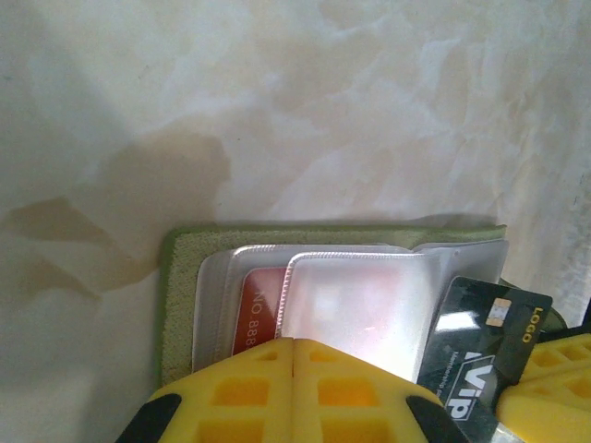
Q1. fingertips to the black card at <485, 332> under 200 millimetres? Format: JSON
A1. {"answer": true}

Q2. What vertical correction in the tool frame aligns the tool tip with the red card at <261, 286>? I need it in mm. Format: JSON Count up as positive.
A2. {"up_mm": 22}

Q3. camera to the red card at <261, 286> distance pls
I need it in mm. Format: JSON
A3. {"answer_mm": 84}

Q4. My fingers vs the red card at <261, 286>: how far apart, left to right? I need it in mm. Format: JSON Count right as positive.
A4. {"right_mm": -7}

